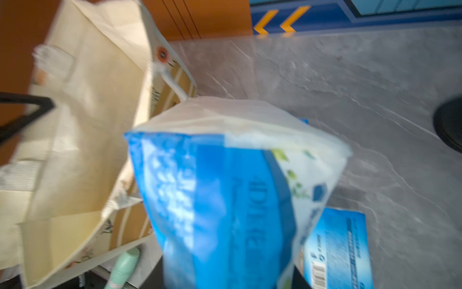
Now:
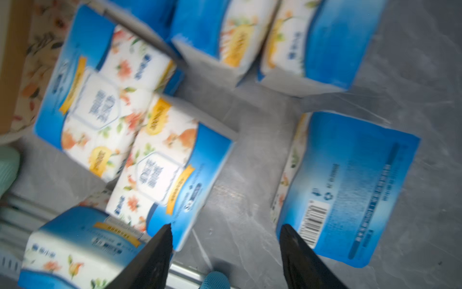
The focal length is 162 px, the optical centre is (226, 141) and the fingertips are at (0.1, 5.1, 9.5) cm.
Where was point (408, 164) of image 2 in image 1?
[363, 230]
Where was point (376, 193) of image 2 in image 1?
[351, 253]
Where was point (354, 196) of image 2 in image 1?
[338, 256]
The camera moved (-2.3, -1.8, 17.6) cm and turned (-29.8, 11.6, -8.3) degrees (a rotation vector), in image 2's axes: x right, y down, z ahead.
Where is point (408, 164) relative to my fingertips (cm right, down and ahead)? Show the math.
In image 1: (363, 230)
Lens distortion: small
Without the rotation = (363, 230) rotated by (29.8, -11.6, 8.3) degrees = (296, 146)
Parallax in x = 296 - 408 = -112 px
Pixels from centre = 296 - 226 = 70 px
Depth = (focal length * move right - pixels from centre * move ahead) / parallax = (162 * (-2.3) - 70 * 17.6) / (-112) = (-372.6 - 1232) / (-112) = -1604.6 / (-112) = 14.3 cm
Right of the camera = (x - centre x) * depth / focal length = (408 - 226) * 14.3 / 162 = 16.1 cm
Down from the camera = (y - centre y) * depth / focal length = (164 - 141) * 14.3 / 162 = 2.0 cm
Offset = (right, down, depth) - fingertips = (16.1, 2.0, 14.3) - (0.1, 5.1, 9.5) = (16.0, -3.1, 4.8) cm
Between the fingers? no
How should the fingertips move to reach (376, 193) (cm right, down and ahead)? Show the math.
In image 1: (351, 253)
Lens distortion: small
Without the rotation = (351, 253) rotated by (29.8, -11.6, 8.3) degrees = (281, 159)
Parallax in x = 281 - 376 = -95 px
Pixels from centre = 281 - 226 = 55 px
Depth = (focal length * move right - pixels from centre * move ahead) / parallax = (162 * (-2.3) - 55 * 17.6) / (-95) = (-372.6 - 968) / (-95) = -1340.6 / (-95) = 14.1 cm
Right of the camera ~ 13.1 cm
Down from the camera ~ 4.2 cm
Offset = (right, down, depth) - fingertips = (13.1, 4.2, 14.1) - (0.1, 5.1, 9.5) = (13.0, -0.9, 4.6) cm
Between the fingers? no
